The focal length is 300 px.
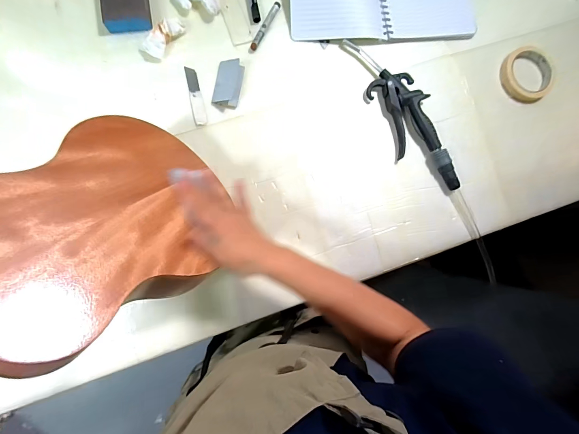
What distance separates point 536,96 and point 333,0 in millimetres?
411

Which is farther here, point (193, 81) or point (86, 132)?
point (193, 81)

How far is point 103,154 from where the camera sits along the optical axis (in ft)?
1.109

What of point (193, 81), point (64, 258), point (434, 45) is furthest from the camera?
point (434, 45)

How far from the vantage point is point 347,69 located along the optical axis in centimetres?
53.3

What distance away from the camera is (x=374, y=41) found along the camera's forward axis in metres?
0.543

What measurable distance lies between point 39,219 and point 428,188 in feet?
1.755

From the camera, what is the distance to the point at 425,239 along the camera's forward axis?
0.521 metres

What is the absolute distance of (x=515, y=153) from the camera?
0.530 metres

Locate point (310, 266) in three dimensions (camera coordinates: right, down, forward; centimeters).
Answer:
(2.6, 6.1, 36.6)

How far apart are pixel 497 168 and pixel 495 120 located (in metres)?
0.085

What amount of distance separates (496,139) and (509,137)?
23 millimetres

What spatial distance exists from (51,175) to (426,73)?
58.5cm

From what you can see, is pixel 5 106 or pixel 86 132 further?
pixel 5 106

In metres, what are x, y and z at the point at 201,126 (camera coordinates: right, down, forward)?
(-0.143, -0.148, 0.495)

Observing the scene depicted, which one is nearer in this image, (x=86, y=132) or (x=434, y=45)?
(x=86, y=132)

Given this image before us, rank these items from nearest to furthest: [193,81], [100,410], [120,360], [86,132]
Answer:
[86,132], [120,360], [193,81], [100,410]

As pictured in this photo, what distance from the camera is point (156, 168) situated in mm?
372

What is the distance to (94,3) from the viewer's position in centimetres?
49.3

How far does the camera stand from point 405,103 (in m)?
0.515

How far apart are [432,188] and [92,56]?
611 millimetres

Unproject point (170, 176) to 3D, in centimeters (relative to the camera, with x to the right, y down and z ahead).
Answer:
(-14.9, -5.1, 37.9)

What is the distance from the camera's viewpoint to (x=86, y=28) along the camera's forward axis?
0.492 m
